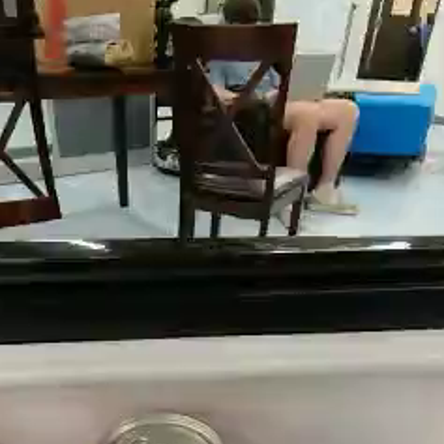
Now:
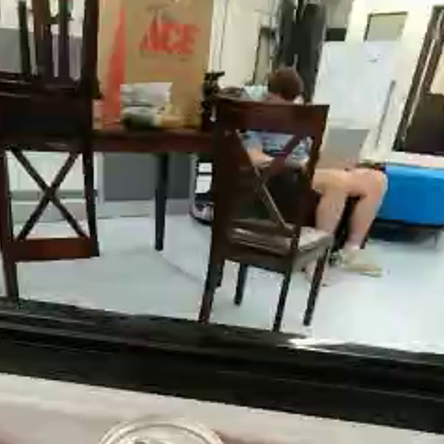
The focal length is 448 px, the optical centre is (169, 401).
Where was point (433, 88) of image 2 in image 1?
[395, 9]
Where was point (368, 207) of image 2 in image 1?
[339, 140]
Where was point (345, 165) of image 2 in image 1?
[314, 96]
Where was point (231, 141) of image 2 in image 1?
[191, 76]
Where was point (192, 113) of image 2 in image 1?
[145, 48]
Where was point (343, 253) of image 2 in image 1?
[317, 194]
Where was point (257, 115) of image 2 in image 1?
[220, 39]
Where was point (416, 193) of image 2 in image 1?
[387, 123]
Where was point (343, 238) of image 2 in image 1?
[316, 177]
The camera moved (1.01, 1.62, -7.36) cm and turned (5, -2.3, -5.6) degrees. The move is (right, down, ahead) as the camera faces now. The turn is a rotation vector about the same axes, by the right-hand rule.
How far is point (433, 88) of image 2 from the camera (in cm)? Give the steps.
In image 1: (395, 9)
Lens distortion: too large to triangulate
Depth: about 615.1 cm
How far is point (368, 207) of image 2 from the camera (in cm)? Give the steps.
In image 1: (339, 140)
Lens distortion: small
With the camera's turn undone = (339, 140) rotated by (-5, 2.3, 5.6) degrees = (374, 204)
Shift in x = 374 - 368 = 6 px, too small to triangulate
Depth: about 269.3 cm
